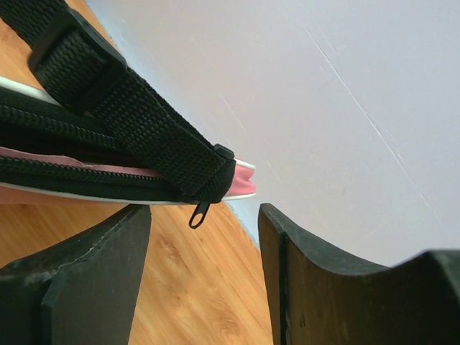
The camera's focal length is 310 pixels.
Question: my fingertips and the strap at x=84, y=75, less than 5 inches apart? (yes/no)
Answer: yes

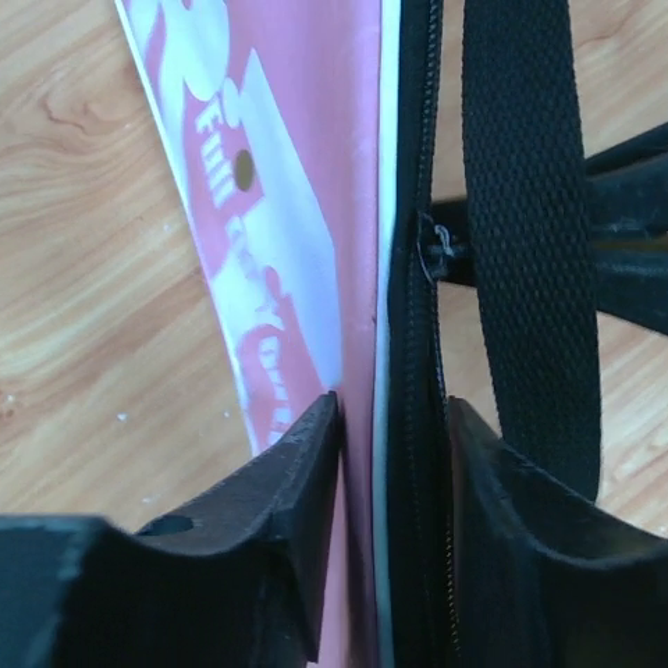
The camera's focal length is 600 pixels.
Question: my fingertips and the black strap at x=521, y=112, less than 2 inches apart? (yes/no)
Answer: no

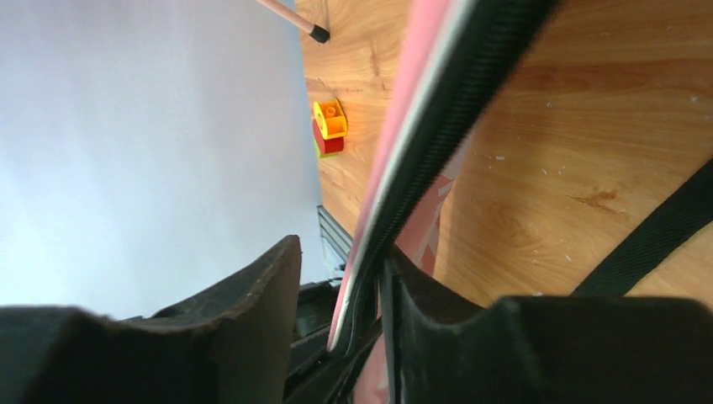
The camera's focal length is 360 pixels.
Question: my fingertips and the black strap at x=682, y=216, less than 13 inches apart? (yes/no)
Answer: yes

